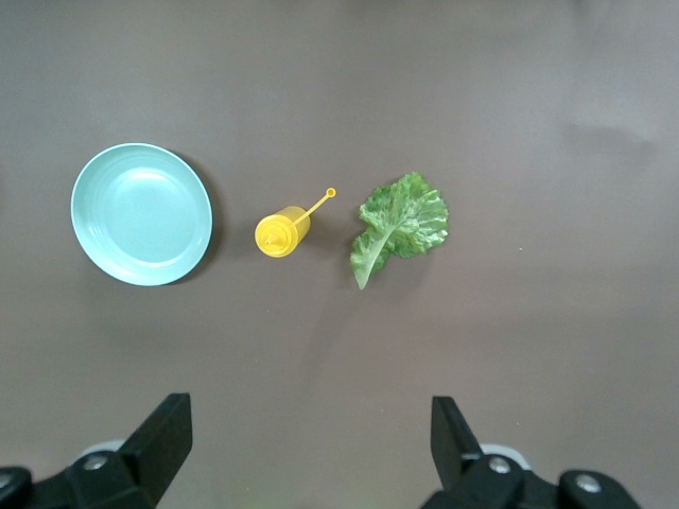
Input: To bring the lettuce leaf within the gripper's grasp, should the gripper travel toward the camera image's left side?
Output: No.
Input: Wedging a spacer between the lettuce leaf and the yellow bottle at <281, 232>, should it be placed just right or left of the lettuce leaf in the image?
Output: Left.
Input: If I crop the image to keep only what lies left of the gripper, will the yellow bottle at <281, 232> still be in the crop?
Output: Yes.
